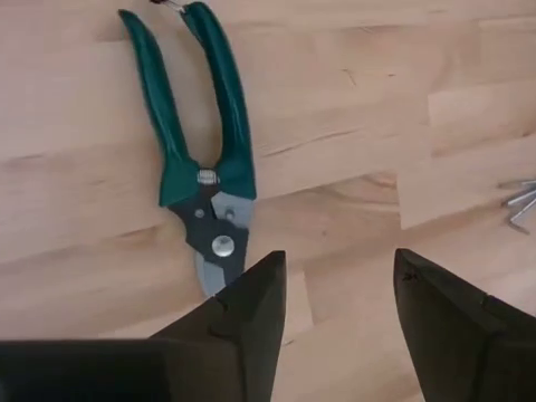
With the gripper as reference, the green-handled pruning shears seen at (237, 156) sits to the left.
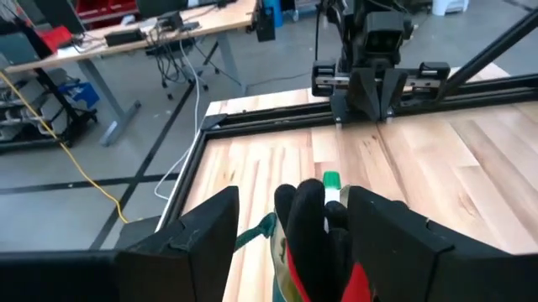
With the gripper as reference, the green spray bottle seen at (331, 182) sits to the right.
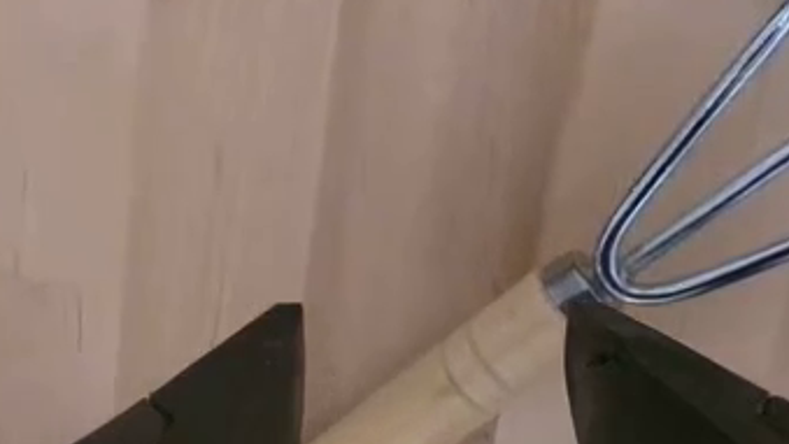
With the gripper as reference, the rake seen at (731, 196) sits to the right.
